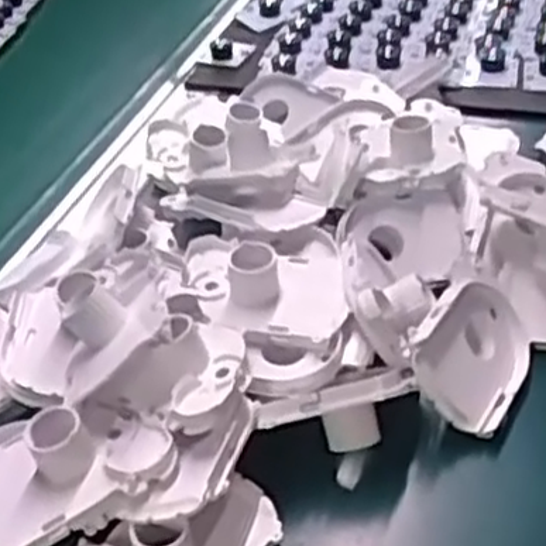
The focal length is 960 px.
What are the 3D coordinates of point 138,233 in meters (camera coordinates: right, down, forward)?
(-0.086, -0.025, 0.608)

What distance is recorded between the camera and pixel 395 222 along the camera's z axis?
605 mm

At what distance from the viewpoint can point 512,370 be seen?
53.1 cm

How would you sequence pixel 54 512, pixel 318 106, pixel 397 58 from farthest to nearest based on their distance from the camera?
pixel 397 58, pixel 318 106, pixel 54 512

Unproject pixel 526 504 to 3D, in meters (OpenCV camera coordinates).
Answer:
(0.125, 0.114, 0.476)

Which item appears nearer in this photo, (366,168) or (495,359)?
(495,359)

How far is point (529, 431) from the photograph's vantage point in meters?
0.508

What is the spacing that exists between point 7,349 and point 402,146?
0.278 metres

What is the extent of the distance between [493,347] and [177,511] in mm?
207

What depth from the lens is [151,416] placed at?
456 mm

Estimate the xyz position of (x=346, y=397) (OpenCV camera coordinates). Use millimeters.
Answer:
(35, 60, 466)

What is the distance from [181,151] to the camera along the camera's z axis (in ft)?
2.185

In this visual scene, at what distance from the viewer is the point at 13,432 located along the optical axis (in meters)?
0.478

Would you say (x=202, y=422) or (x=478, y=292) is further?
(x=478, y=292)

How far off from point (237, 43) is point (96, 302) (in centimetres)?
42.9

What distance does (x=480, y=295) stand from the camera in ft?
1.763

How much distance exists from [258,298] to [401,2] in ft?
1.567

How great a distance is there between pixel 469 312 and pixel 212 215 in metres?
0.162

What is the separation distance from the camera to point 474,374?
0.516m

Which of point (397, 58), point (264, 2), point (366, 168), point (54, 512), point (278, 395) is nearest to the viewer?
point (54, 512)

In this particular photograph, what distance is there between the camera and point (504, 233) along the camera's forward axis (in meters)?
0.602

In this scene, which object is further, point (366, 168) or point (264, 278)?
point (366, 168)

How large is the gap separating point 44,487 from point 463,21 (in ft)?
1.948
